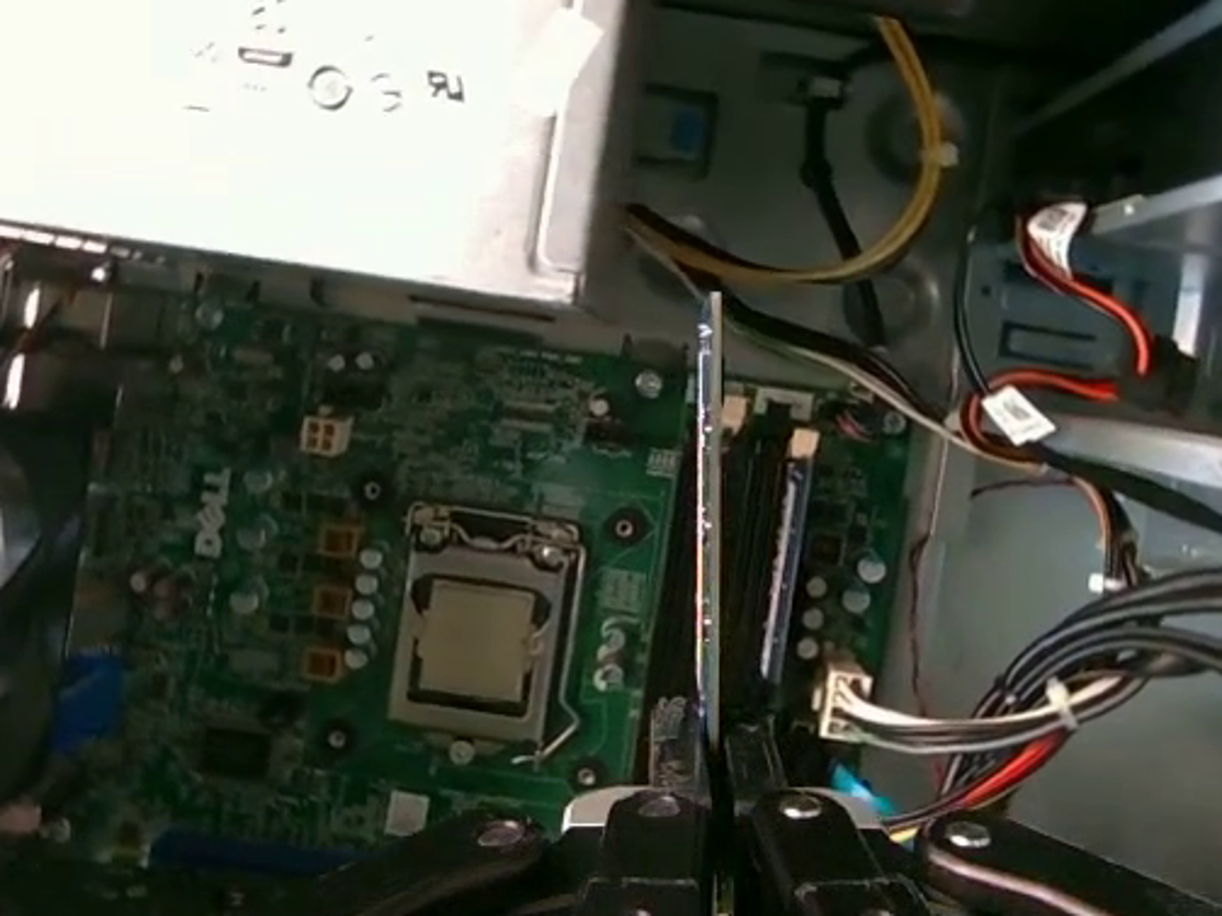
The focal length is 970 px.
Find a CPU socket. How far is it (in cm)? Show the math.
Pixel: (491, 603)
Opposite edges: (480, 736), (503, 513)
Apparent span = sqrt((503 - 480)**2 + (736 - 513)**2) = 224 px
Actual span ~ 6.5 cm
Depth = focal length * actual span / apparent span = 970 * 6.5 / 224 = 28.1 cm
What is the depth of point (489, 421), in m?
0.287
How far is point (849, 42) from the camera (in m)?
0.296
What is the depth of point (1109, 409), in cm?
21.5
